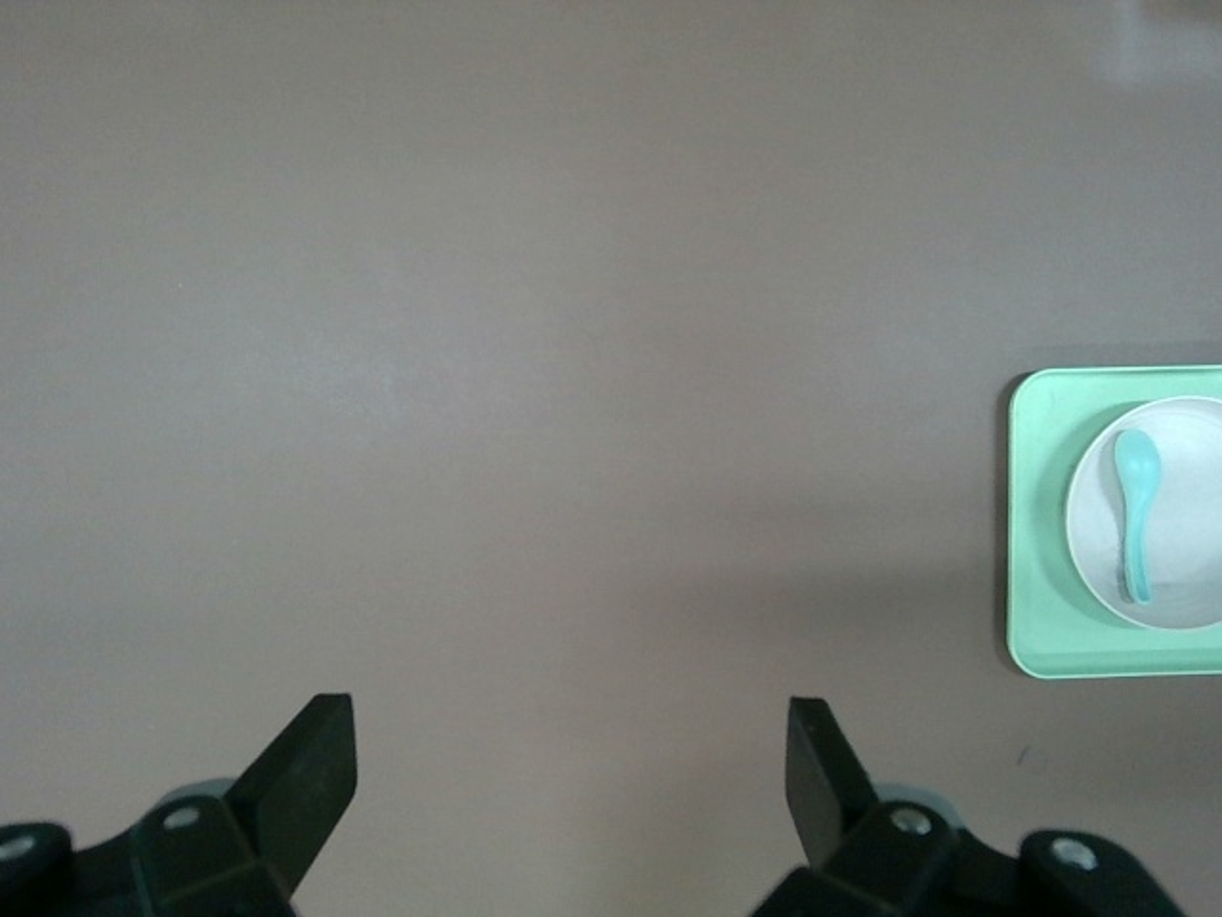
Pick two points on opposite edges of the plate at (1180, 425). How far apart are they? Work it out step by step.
Real size ~ 18.6 cm
Edges: (1143, 405), (1143, 625)
Apparent size = 625 - 405 = 220 px
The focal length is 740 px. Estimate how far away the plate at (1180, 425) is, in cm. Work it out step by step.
Depth = focal length * real size / apparent size = 740 * 18.6 / 220 = 62.6 cm
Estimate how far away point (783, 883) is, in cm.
8.5
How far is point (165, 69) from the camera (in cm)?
59.4
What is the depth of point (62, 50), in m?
0.591
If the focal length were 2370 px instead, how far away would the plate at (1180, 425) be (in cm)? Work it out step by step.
Depth = focal length * real size / apparent size = 2370 * 18.6 / 220 = 200.4 cm
